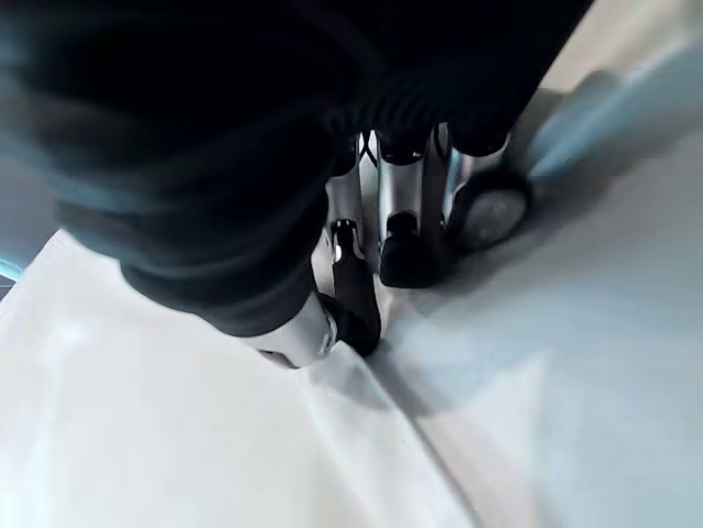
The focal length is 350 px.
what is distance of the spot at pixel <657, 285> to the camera About 4.2 inches
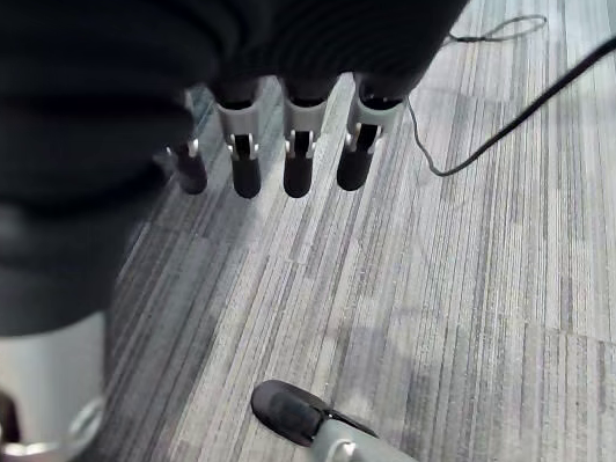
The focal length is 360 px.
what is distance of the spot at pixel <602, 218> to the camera About 26.5 inches
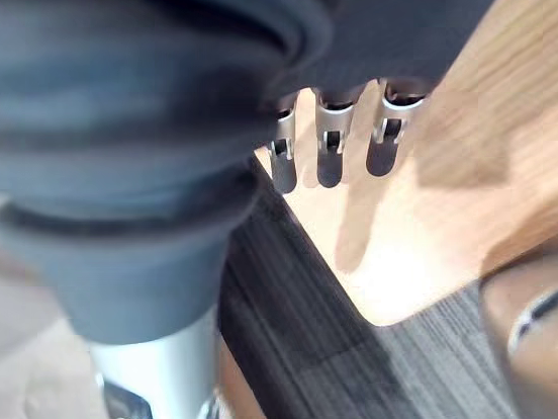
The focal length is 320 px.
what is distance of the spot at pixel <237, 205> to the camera About 3.0 inches
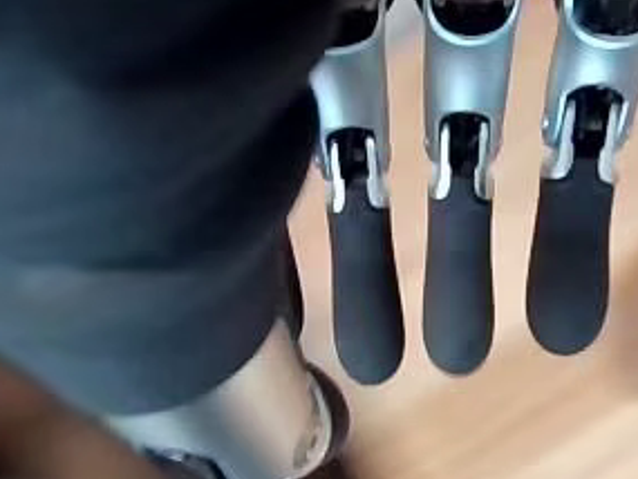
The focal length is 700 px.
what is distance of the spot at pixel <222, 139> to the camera About 2.8 inches
